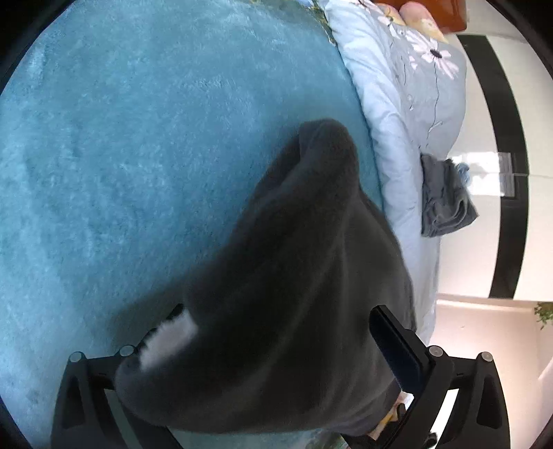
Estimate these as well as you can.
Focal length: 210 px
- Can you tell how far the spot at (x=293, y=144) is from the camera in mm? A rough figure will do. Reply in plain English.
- It's 145 mm away.
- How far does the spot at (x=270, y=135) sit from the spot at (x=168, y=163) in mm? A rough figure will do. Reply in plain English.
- I'd say 74 mm.
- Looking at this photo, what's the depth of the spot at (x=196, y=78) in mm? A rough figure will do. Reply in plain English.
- 99 mm from the camera.
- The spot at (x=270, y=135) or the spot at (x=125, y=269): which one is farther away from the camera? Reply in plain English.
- The spot at (x=270, y=135), it's more distant.
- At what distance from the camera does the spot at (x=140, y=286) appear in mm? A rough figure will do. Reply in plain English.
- I'd estimate 88 mm.
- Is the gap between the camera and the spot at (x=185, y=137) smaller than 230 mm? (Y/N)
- Y
